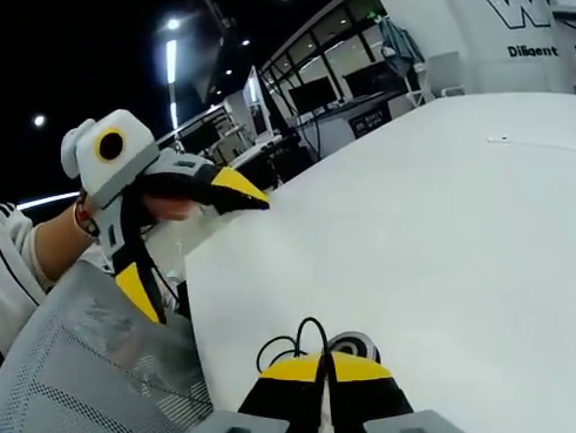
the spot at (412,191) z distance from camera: 32.3 cm.
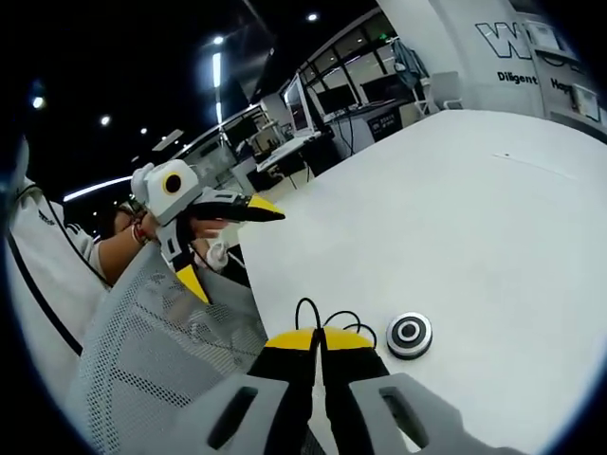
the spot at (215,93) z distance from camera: 315.6 cm.
